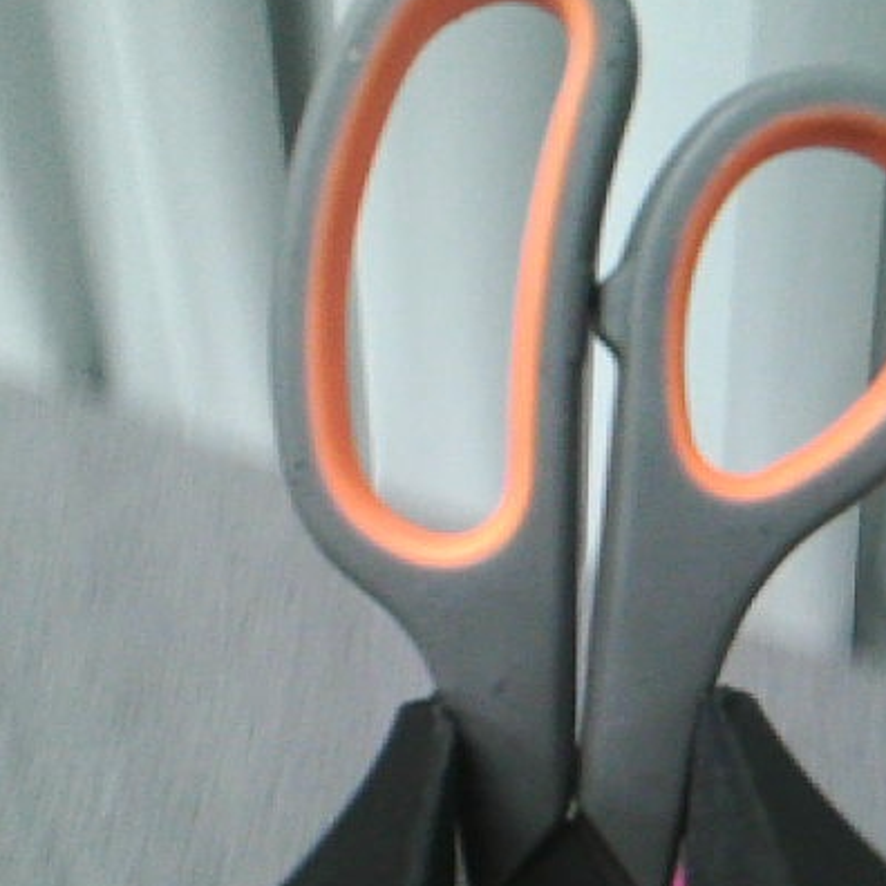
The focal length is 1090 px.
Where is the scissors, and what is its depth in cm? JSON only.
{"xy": [573, 822], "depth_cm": 11.4}
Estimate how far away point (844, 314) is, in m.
0.420
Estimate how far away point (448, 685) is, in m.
0.111
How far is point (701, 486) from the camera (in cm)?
11.1
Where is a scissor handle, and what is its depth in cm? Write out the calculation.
Pixel: (484, 596)
Opposite edges: (276, 409), (577, 435)
Apparent size = sqrt((577 - 276)^2 + (435 - 409)^2) = 302 px
Physical size: about 3.1 cm
Depth = focal length * physical size / apparent size = 1090 * 3.1 / 302 = 11.2 cm
